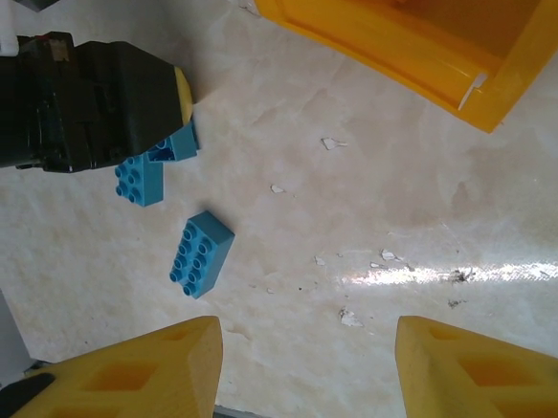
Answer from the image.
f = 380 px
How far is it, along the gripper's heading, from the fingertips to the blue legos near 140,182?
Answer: 19.3 cm more.
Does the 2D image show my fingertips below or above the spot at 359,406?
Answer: In the 2D image, the fingertips are above the spot at 359,406.
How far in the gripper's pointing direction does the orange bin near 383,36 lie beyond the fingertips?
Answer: 8.9 cm forward.
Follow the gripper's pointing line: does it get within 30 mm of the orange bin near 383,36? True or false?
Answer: false
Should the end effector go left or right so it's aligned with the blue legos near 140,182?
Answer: left
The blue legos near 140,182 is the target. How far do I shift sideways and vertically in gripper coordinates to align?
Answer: The in-plane displacement from the gripper axis to the blue legos near 140,182 amounts to 12.7 cm left and 4.5 cm down.
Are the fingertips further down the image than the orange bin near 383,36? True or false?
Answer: True.
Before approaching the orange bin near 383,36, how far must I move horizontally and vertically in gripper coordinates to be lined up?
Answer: Move the gripper 3.0 cm right and 6.4 cm up.
